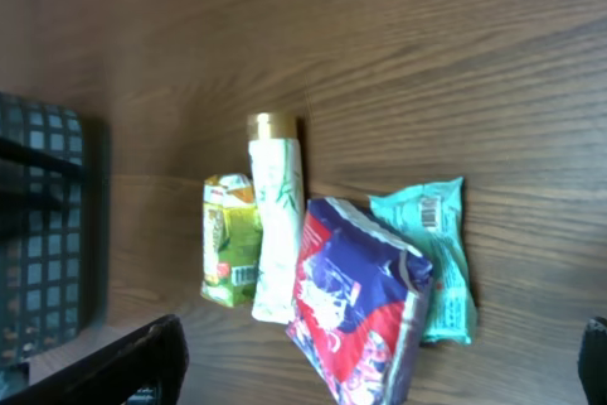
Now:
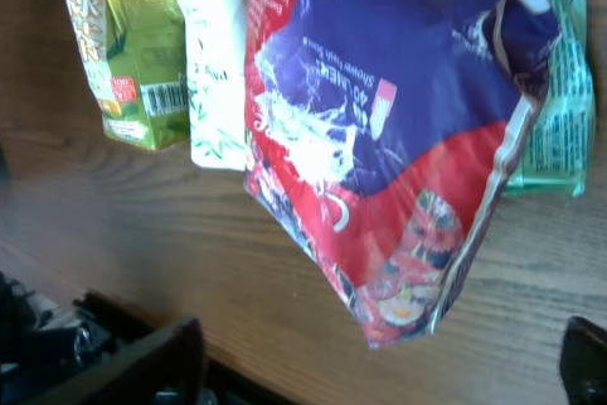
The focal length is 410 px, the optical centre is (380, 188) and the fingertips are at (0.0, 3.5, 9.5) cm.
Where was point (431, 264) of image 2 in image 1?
[375, 368]
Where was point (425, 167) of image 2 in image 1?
[371, 320]
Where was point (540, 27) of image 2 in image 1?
[423, 261]
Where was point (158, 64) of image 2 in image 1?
[243, 255]
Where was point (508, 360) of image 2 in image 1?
out of view
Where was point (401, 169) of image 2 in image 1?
[362, 321]
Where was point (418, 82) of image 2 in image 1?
[368, 284]
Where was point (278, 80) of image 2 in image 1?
[313, 275]
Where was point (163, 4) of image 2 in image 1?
[252, 221]
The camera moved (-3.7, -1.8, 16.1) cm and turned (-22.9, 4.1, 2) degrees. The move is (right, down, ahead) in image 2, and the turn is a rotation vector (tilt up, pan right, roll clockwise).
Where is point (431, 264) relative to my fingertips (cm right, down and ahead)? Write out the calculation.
In image 1: (375, 368)
Lens distortion: small
With the camera's turn undone = (375, 368) rotated by (22.9, -4.1, -2) degrees = (350, 195)
Shift in x = 350 − 431 = -81 px
Pixels from centre = 350 − 380 = -30 px
Depth = (focal length × move right − pixels from centre × move ahead) ÷ shift = (410 × (-3.7) − (-30) × 16.1) ÷ (-81) = (-1517 − (-483)) ÷ (-81) = -1034 ÷ (-81) = 12.8 cm
Right of the camera = (x − centre x) × depth ÷ focal length = (431 − 380) × 12.8 ÷ 410 = 1.6 cm
Down from the camera = (y − centre y) × depth ÷ focal length = (264 − 188) × 12.8 ÷ 410 = 2.4 cm
Offset = (right, down, depth) − fingertips = (1.6, 2.4, 12.8) − (0.0, 3.5, 9.5) = (1.6, -1.1, 3.3) cm
Is that point where the fingertips would close? no
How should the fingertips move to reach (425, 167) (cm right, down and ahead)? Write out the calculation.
In image 1: (371, 320)
Lens distortion: small
With the camera's turn undone = (371, 320) rotated by (22.9, -4.1, -2) degrees = (344, 153)
Shift in x = 344 − 425 = -81 px
Pixels from centre = 344 − 380 = -36 px
Depth = (focal length × move right − pixels from centre × move ahead) ÷ shift = (410 × (-3.7) − (-36) × 16.1) ÷ (-81) = (-1517 − (-579.6)) ÷ (-81) = -937.4 ÷ (-81) = 11.6 cm
Right of the camera = (x − centre x) × depth ÷ focal length = (425 − 380) × 11.6 ÷ 410 = 1.3 cm
Down from the camera = (y − centre y) × depth ÷ focal length = (167 − 188) × 11.6 ÷ 410 = -0.6 cm
Offset = (right, down, depth) − fingertips = (1.3, -0.6, 11.6) − (0.0, 3.5, 9.5) = (1.3, -4.1, 2.1) cm
Is that point where the fingertips would close? no
